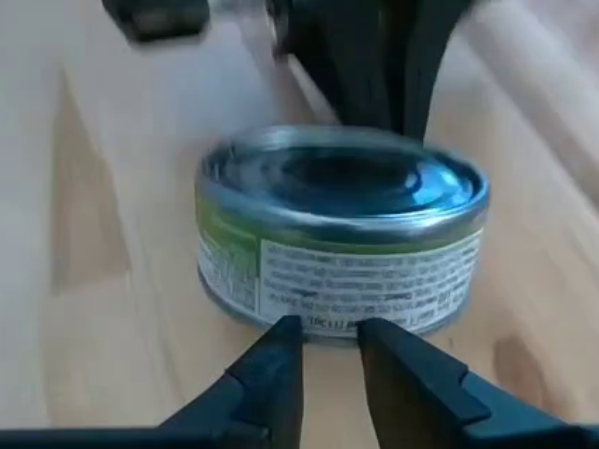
From the look of it, the green-labelled tin is 108 mm from the camera.
The estimated width of the green-labelled tin is 71 mm.
